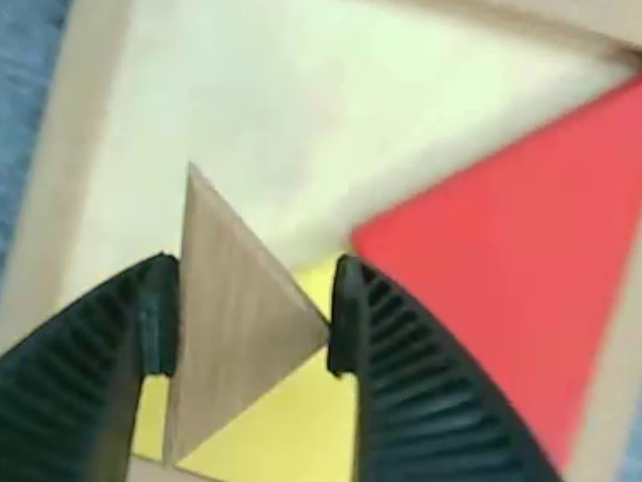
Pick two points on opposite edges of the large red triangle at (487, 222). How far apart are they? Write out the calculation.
Physical size: about 3.9 cm
Edges: (411, 198), (625, 266)
Size in pixels = sqrt((625 - 411)^2 + (266 - 198)^2) = 225 px
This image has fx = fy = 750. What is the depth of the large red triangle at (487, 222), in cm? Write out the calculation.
Distance = focal length * physical size / size in pixels = 750 * 3.9 / 225 = 13.0 cm
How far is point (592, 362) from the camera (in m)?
0.136
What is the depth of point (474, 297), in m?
0.137
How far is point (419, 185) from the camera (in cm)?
14.5
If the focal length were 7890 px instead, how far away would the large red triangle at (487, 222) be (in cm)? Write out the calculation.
Distance = focal length * physical size / size in pixels = 7890 * 3.9 / 225 = 136.8 cm
